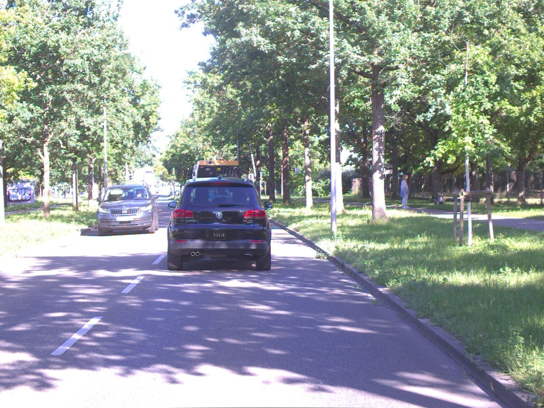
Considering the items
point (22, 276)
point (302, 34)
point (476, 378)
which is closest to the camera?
point (476, 378)

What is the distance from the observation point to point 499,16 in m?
31.6

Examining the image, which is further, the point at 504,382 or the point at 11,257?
the point at 11,257

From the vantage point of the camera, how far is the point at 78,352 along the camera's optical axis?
1062 cm

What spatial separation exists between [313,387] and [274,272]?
36.9 feet

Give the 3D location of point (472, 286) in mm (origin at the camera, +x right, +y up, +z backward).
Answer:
(2628, -1077, -15307)

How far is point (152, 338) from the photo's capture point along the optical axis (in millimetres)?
11636

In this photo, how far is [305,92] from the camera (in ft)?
148

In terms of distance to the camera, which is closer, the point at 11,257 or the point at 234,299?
the point at 234,299

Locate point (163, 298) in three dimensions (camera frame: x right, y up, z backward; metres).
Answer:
(-1.47, -1.27, -15.69)

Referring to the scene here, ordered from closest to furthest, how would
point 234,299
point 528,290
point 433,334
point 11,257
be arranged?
point 433,334 → point 528,290 → point 234,299 → point 11,257

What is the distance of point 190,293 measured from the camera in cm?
1643

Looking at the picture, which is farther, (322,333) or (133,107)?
(133,107)

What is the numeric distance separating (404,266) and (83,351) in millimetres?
8984

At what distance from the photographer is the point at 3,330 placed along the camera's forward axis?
12427 millimetres

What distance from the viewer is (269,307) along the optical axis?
14699 mm

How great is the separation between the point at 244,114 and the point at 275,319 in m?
61.5

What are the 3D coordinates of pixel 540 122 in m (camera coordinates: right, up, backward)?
(10.29, 3.12, -44.75)

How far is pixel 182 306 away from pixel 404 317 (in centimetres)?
287

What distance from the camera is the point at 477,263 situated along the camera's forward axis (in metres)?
19.0

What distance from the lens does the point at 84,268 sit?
22.2m

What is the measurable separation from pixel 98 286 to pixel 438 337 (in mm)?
7508

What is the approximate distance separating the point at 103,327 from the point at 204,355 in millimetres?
2285
